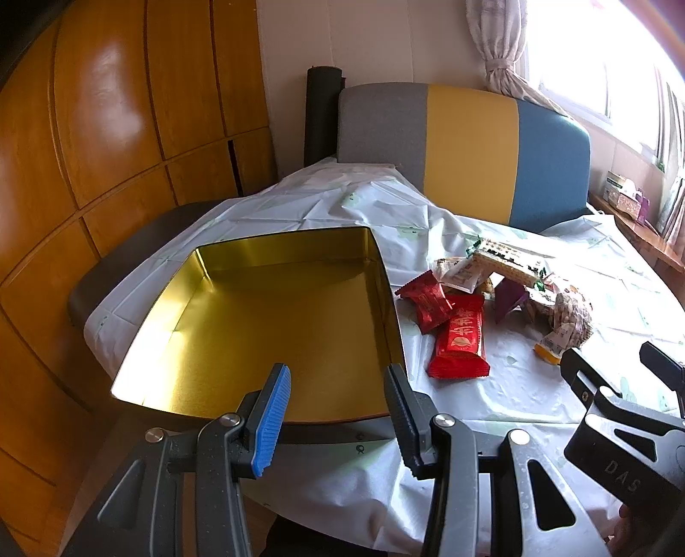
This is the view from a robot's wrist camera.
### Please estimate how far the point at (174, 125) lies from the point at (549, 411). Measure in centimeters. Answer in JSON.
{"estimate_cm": 124.5}

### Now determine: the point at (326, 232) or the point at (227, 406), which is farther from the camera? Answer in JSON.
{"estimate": "point at (326, 232)"}

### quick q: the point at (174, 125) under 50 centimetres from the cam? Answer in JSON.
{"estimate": false}

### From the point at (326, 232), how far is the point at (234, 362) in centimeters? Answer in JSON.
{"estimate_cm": 21.5}

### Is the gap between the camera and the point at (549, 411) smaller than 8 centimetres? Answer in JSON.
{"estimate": false}

